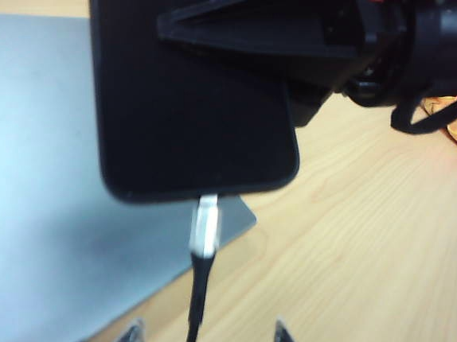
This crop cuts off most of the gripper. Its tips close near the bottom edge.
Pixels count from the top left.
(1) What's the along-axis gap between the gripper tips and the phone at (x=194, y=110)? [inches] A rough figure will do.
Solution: 3
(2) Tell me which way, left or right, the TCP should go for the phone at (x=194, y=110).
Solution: left
